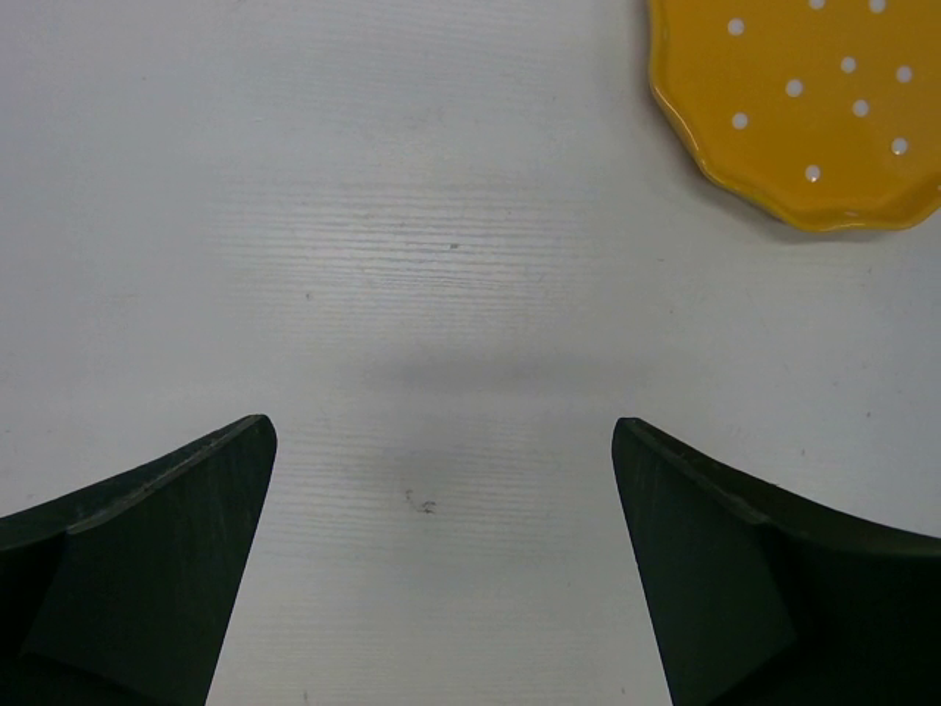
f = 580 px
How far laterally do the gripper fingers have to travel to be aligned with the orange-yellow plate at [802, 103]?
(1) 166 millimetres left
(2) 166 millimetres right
2
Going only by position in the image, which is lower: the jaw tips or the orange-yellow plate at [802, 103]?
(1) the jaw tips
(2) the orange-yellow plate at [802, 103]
1
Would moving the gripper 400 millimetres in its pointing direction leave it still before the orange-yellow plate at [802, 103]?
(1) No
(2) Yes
1
